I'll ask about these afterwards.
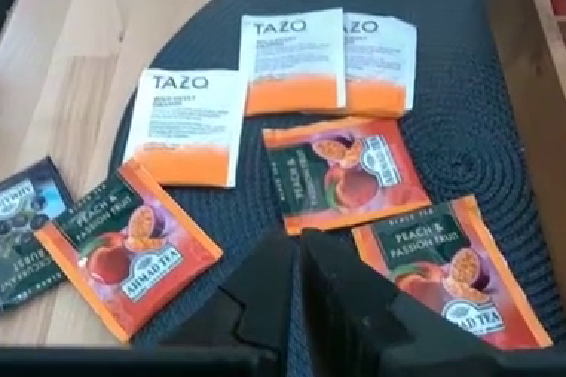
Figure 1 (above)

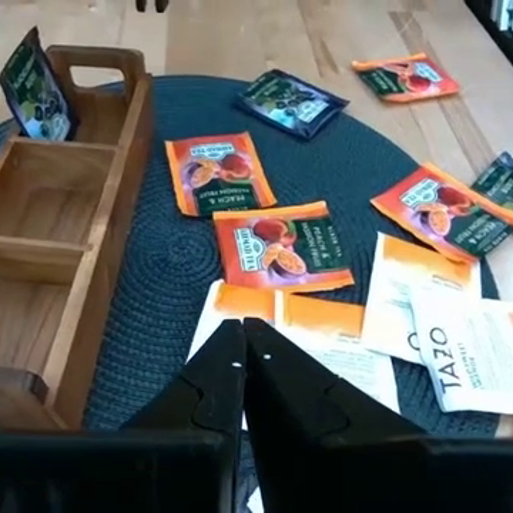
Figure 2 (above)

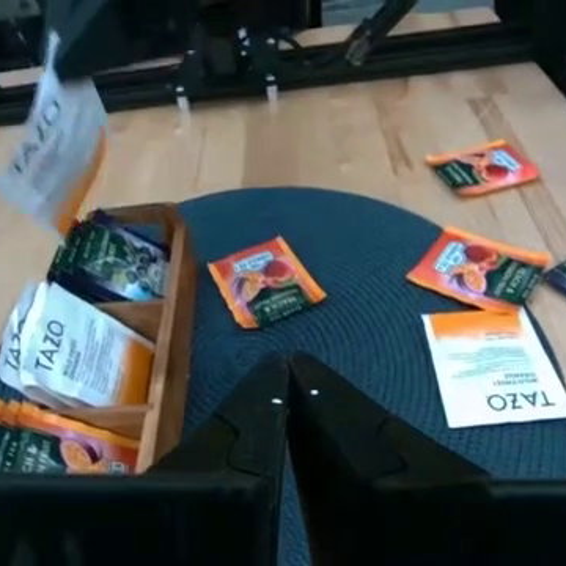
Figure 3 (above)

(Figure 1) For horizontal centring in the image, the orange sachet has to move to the right.
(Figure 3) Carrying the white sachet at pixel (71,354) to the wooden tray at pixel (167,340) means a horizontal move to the right in the frame.
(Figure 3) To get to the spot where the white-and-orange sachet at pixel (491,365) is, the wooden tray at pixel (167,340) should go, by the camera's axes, 0.197m right, 0.016m down and 0.003m forward.
